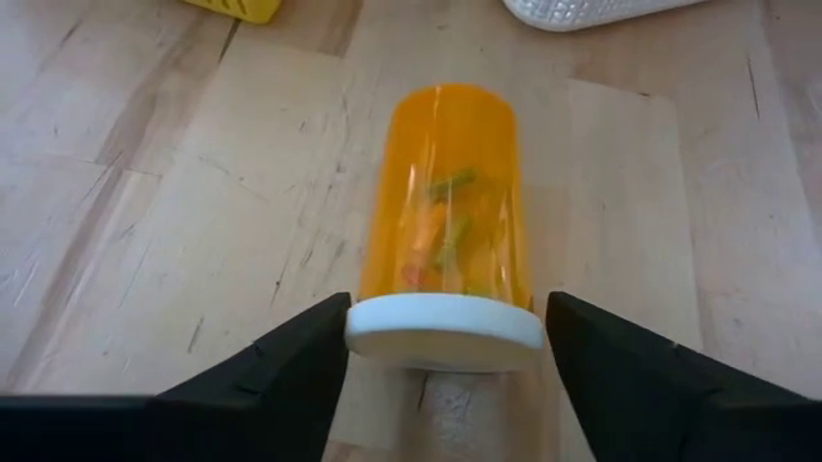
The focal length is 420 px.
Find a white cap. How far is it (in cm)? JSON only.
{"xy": [452, 333], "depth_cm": 8.0}
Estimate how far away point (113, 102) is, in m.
0.143
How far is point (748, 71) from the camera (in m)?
0.175
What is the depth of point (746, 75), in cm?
17.3
